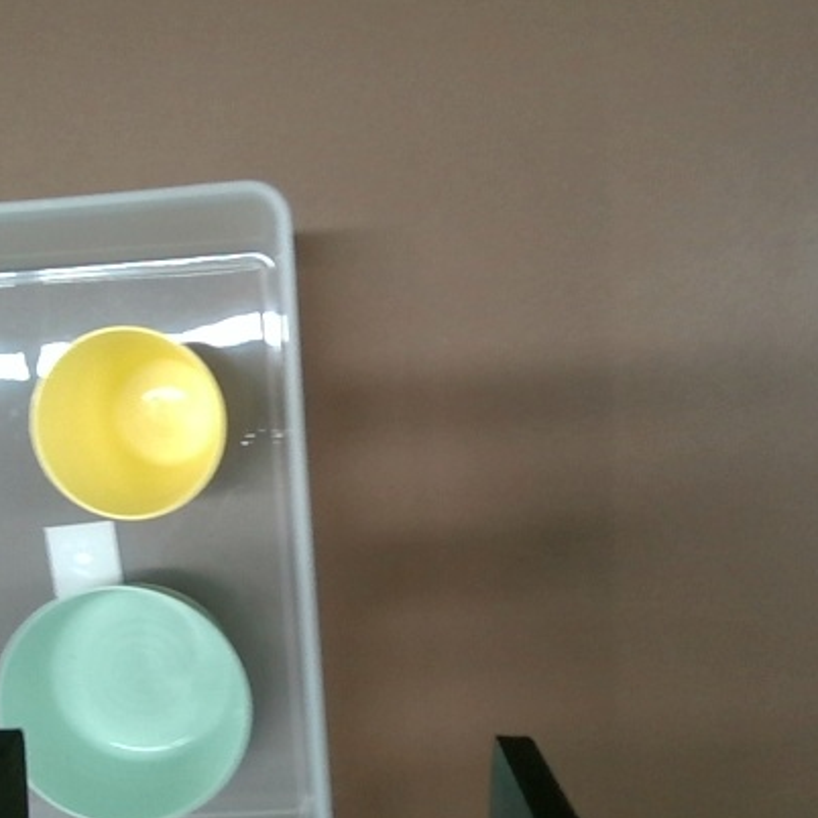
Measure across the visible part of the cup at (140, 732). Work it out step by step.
Real size: about 12.1 cm
Opposite edges: (63, 599), (187, 812)
Apparent size = sqrt((187 - 63)^2 + (812 - 599)^2) = 246 px
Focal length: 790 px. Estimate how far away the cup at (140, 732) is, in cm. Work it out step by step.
Depth = focal length * real size / apparent size = 790 * 12.1 / 246 = 38.9 cm
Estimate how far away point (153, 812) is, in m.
0.383
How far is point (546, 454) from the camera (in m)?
0.396
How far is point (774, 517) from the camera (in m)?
0.399
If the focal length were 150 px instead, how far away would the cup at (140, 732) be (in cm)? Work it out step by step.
Depth = focal length * real size / apparent size = 150 * 12.1 / 246 = 7.4 cm
